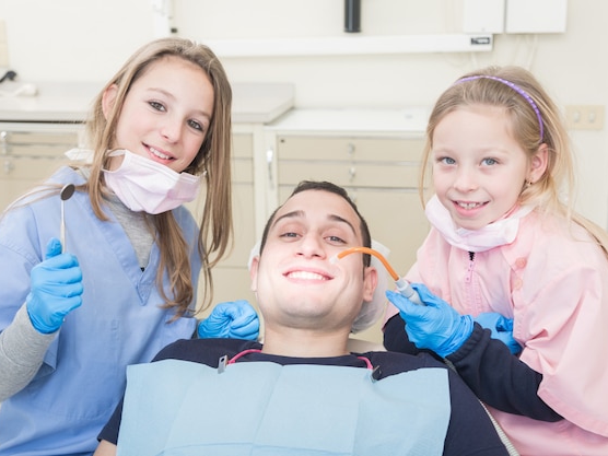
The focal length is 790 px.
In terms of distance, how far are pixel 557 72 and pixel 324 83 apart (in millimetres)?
1075

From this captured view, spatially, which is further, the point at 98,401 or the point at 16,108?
the point at 16,108

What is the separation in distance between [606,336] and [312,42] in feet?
8.25

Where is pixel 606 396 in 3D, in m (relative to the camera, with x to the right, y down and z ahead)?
(0.55, 0.31, 1.43)

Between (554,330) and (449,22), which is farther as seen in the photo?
(449,22)

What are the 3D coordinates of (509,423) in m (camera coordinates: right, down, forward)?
(0.40, 0.39, 1.55)

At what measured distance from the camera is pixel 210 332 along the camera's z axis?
1.78 m

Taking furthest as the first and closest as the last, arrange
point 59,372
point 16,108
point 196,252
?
point 16,108, point 196,252, point 59,372

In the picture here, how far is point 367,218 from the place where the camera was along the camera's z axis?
3.24m

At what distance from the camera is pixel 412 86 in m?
3.73

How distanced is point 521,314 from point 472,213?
22cm

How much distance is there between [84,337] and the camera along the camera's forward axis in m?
1.61

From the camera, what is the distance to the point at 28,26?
395 cm

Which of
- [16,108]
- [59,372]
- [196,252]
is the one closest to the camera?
[59,372]

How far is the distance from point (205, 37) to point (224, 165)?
2085mm

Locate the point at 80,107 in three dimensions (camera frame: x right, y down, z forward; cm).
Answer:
(-95, -51, 336)

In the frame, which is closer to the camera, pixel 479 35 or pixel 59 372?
pixel 59 372

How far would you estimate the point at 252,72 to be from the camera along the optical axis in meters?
3.80

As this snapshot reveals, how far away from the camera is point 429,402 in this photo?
135 cm

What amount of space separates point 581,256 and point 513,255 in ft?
0.46

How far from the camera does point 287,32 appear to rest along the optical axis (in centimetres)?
377

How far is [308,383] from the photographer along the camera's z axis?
54.5 inches

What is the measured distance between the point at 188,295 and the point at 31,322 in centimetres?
44
